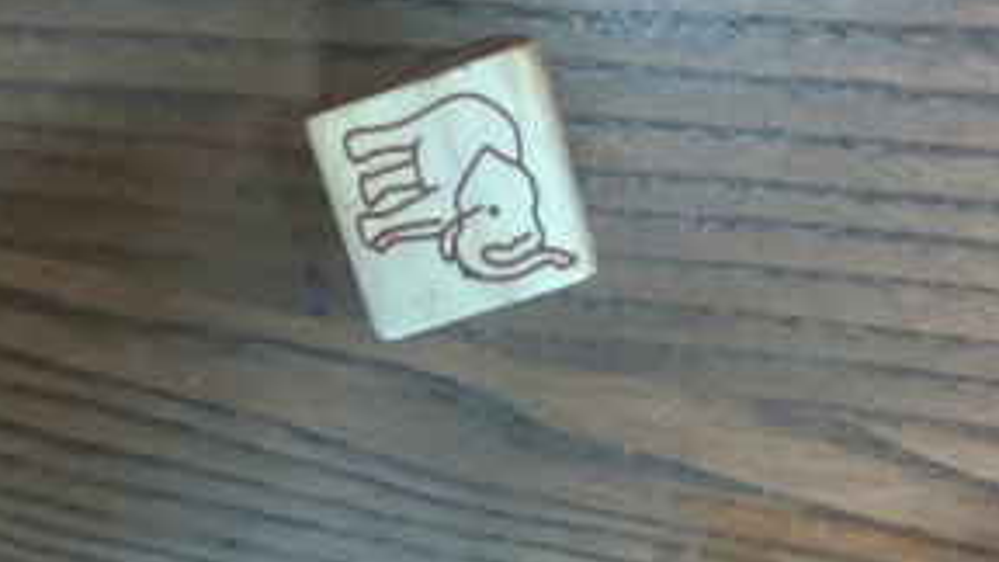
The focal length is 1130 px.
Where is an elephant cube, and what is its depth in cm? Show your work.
Position in the image: (449, 196)
Edge pixels: (413, 62), (492, 311)
Span in pixels = sqrt((492 - 413)^2 + (311 - 62)^2) = 261 px
True span ≈ 3.2 cm
Depth = focal length * true span / span in pixels = 1130 * 3.2 / 261 = 13.9 cm
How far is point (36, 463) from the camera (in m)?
0.187
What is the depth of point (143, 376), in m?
0.181
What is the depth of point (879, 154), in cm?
16.6
